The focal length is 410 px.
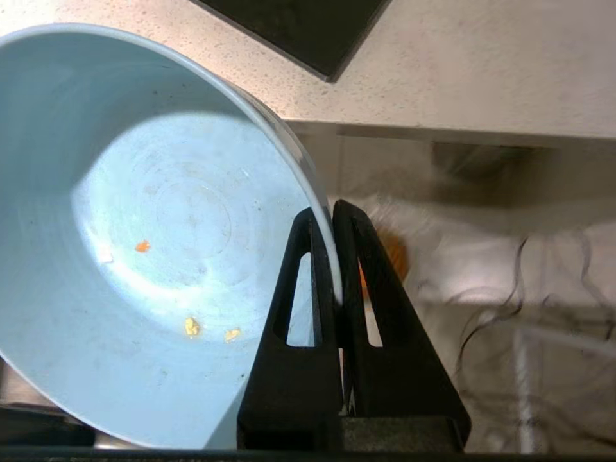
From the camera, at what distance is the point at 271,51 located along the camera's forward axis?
1.393 feet

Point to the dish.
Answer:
(110,230)

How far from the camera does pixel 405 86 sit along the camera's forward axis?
1.365 feet

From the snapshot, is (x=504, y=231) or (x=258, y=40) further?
(x=504, y=231)

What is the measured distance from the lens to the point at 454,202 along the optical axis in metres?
1.251

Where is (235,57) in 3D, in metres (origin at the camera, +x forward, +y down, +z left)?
(0.425, -0.179, 0.075)

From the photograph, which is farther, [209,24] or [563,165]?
[563,165]

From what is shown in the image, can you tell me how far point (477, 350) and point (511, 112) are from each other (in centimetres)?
95.9

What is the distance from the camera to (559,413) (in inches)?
46.12

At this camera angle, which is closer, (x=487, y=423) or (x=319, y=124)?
(x=319, y=124)

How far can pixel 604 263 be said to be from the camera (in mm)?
1214

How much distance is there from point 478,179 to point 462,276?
28.4cm

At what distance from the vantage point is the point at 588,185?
2.862 ft

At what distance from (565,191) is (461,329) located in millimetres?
477

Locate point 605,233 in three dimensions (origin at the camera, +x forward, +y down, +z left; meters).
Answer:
(1.210, 0.008, -0.862)

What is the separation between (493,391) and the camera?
1.183 metres

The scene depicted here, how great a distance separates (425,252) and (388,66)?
2.923ft

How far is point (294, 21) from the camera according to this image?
16.75 inches
